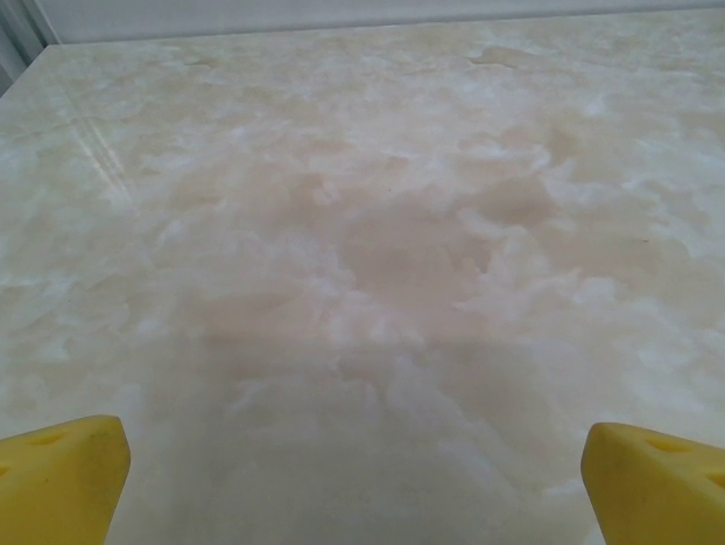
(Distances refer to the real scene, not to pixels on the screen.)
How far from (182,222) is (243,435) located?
0.123 metres

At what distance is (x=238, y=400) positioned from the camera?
0.177 m

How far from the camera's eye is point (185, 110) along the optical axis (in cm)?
30.6

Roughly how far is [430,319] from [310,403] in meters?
0.061

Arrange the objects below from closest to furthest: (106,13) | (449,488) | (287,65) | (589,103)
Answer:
1. (449,488)
2. (589,103)
3. (287,65)
4. (106,13)

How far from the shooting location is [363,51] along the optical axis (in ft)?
1.107

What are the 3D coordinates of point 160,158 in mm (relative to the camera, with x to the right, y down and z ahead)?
(-123, -69, 274)

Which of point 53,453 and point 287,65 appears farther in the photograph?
point 287,65

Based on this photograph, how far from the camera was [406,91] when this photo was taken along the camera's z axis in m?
0.302

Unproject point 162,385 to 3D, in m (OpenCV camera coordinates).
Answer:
(-0.081, 0.046, 0.183)

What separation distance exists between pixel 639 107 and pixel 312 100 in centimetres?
20.1

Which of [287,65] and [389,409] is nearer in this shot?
[389,409]

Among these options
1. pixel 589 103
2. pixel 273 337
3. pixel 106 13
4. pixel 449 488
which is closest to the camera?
pixel 449 488

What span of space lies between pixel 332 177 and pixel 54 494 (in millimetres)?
204

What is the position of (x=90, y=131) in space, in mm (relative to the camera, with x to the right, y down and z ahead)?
(-181, -94, 298)

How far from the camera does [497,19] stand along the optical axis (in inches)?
14.74

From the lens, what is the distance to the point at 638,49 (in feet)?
1.039

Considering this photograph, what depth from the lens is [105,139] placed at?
29.0cm

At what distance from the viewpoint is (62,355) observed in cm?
19.4

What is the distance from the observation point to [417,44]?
0.338m

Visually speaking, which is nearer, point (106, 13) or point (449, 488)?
point (449, 488)

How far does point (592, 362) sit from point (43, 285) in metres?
0.250
